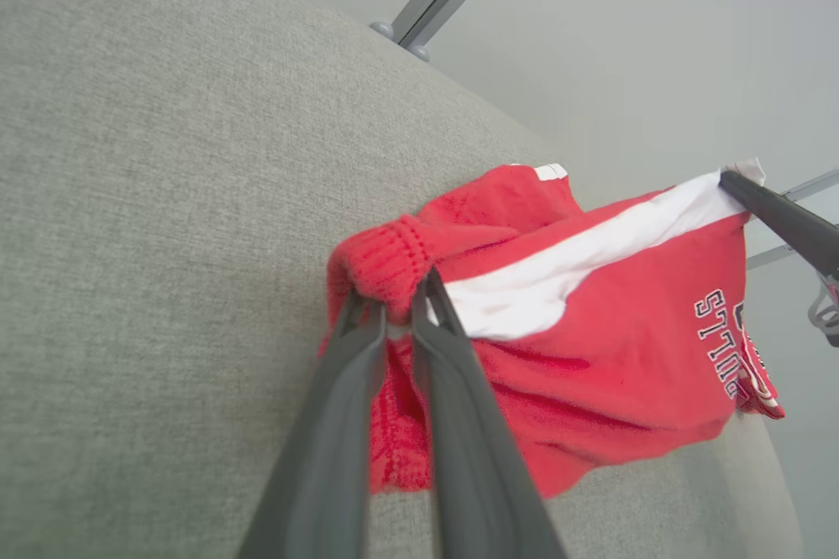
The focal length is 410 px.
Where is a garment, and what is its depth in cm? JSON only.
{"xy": [597, 293], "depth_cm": 17.9}
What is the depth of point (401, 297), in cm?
8.8
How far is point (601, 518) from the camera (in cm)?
20.6
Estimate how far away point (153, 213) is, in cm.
13.5
